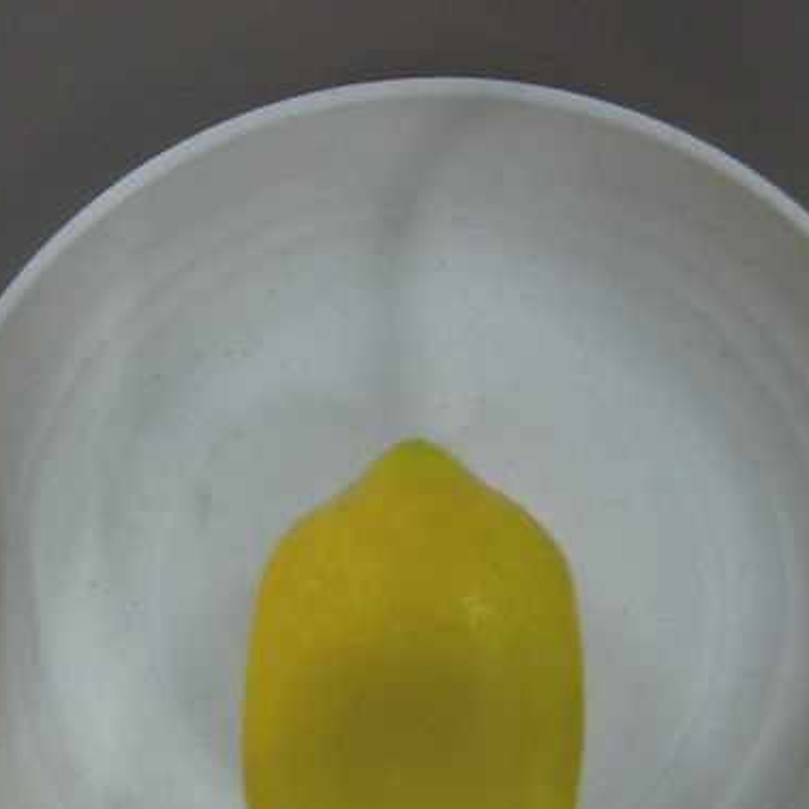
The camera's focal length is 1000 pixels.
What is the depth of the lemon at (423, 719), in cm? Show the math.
Actual size ~ 5.4 cm
Edge pixels: (242, 719), (583, 719)
Size in pixels = 583 - 242 = 341 px
Depth = focal length * actual size / size in pixels = 1000 * 5.4 / 341 = 15.8 cm
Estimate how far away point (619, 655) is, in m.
0.203
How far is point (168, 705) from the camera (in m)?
0.206
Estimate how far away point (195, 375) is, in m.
0.195
